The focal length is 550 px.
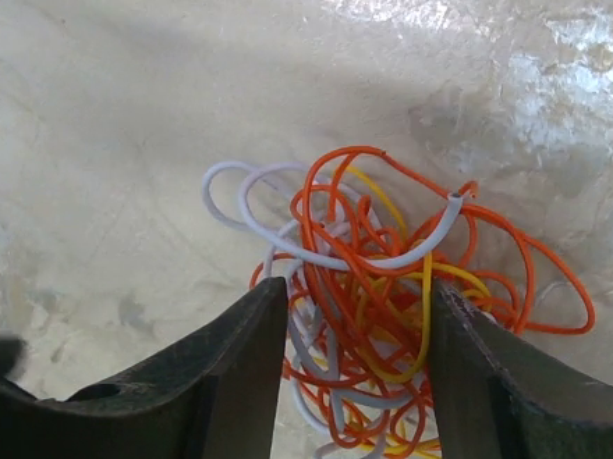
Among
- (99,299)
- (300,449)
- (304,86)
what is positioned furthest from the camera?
(99,299)

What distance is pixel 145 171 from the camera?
0.768 feet

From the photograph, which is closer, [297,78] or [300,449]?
[297,78]

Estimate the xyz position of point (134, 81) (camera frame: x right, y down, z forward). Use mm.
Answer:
(-70, -61, 230)

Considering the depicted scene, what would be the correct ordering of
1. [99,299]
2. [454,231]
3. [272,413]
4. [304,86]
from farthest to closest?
[99,299], [304,86], [454,231], [272,413]

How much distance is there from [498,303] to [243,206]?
9.4 cm

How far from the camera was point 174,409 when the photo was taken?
2.52 inches

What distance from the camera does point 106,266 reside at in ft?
0.831

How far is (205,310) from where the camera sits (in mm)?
228

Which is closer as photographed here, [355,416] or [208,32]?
[355,416]

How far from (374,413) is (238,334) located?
9.5 centimetres

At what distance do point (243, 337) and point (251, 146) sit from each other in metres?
0.116

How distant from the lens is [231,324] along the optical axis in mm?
108

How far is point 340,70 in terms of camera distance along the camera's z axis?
184mm

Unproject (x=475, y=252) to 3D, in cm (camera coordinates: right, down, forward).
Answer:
(5.3, 0.7, 16.9)

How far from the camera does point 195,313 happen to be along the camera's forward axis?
231 mm

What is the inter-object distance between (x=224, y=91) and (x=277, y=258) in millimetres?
66

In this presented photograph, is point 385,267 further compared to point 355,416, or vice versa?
point 355,416

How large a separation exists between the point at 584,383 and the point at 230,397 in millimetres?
53

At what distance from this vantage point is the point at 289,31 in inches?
7.54

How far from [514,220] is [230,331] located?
0.099 meters

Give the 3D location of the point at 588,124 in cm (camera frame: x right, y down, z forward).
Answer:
(8.0, -3.0, 14.8)

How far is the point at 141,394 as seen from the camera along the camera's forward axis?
0.073 meters
